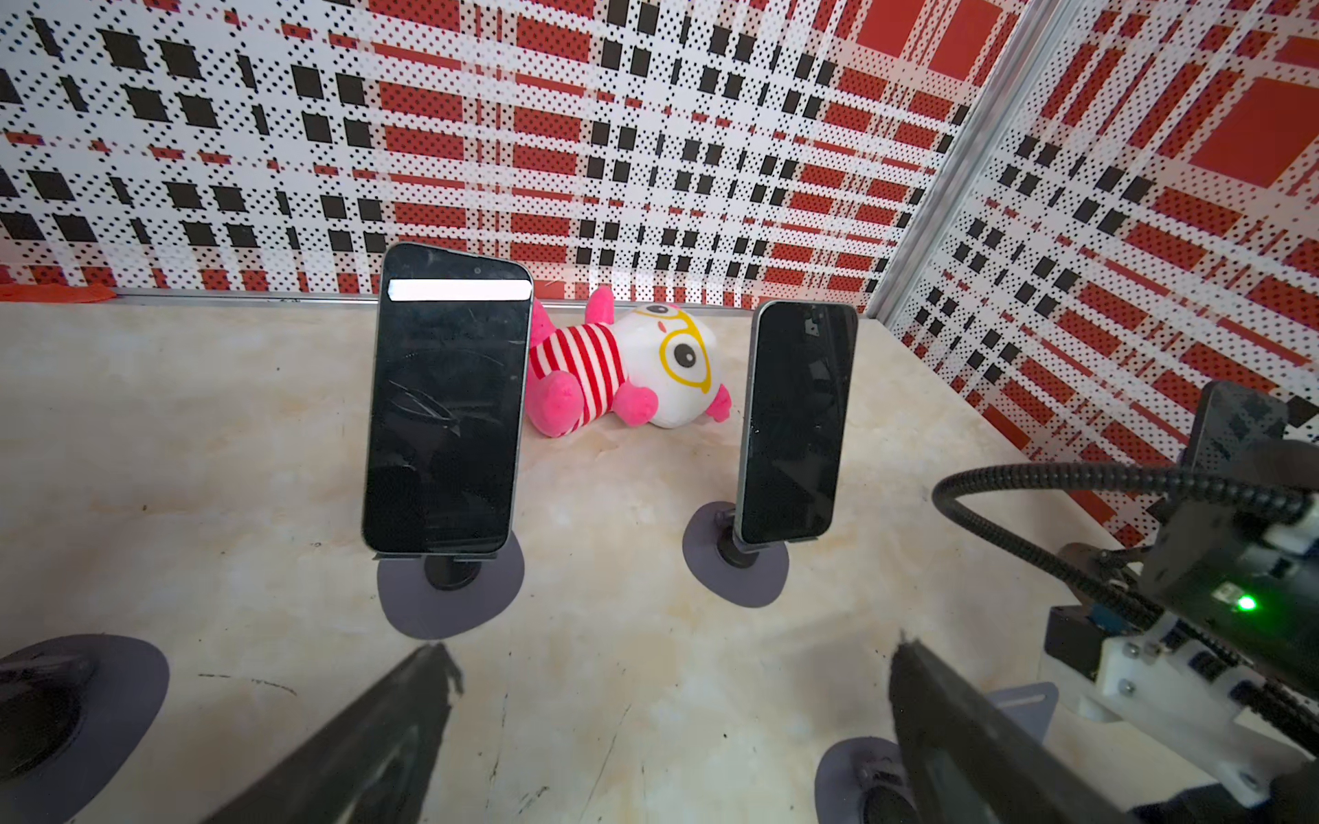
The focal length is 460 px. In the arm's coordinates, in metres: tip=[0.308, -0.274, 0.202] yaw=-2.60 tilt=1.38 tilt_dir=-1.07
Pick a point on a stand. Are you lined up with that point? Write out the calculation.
Stand: pixel (442, 593)
Spot straight below the gripper: below the image
Offset right in the image ≈ -0.095 m
Offset up in the image ≈ 0.117 m
Image right, in the arm's axes = (cos(yaw), sin(yaw)) = (cos(-2.60), sin(-2.60)) = (-0.857, -0.516)
Image up, in the arm's axes = (-sin(yaw), cos(yaw)) = (0.516, -0.857)
Move = offset right · image right + offset up · image up = -0.095 · (-0.857, -0.516) + 0.117 · (0.516, -0.857) = (0.142, -0.051) m
Goal = tip + move = (0.308, -0.274) + (0.142, -0.051) = (0.450, -0.325) m
Distance to move = √(0.142² + (-0.051)²) = 0.151 m
Lined up (within 0.02 m)? 0.151 ≥ 0.02, so no
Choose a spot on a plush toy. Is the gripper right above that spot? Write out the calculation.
Plush toy: pixel (634, 367)
Spot straight below the gripper: below the image
Offset right in the image ≈ 0.003 m
Offset up in the image ≈ 0.286 m
Image right, in the arm's axes = (cos(yaw), sin(yaw)) = (cos(-2.60), sin(-2.60)) = (-0.857, -0.516)
Image up, in the arm's axes = (-sin(yaw), cos(yaw)) = (0.516, -0.857)
Move = offset right · image right + offset up · image up = 0.003 · (-0.857, -0.516) + 0.286 · (0.516, -0.857) = (0.145, -0.247) m
Goal = tip + move = (0.308, -0.274) + (0.145, -0.247) = (0.453, -0.521) m
Distance to move = √(0.145² + (-0.247)²) = 0.286 m
Lined up (within 0.02 m)? 0.286 ≥ 0.02, so no
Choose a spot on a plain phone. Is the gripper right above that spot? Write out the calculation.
Plain phone: pixel (455, 301)
Spot straight below the gripper: below the image
Offset right in the image ≈ -0.101 m
Offset up in the image ≈ 0.173 m
Image right, in the arm's axes = (cos(yaw), sin(yaw)) = (cos(-2.60), sin(-2.60)) = (-0.857, -0.516)
Image up, in the arm's axes = (-sin(yaw), cos(yaw)) = (0.516, -0.857)
Move = offset right · image right + offset up · image up = -0.101 · (-0.857, -0.516) + 0.173 · (0.516, -0.857) = (0.176, -0.096) m
Goal = tip + move = (0.308, -0.274) + (0.176, -0.096) = (0.484, -0.370) m
Distance to move = √(0.176² + (-0.096)²) = 0.200 m
Lined up (within 0.02 m)? 0.200 ≥ 0.02, so no
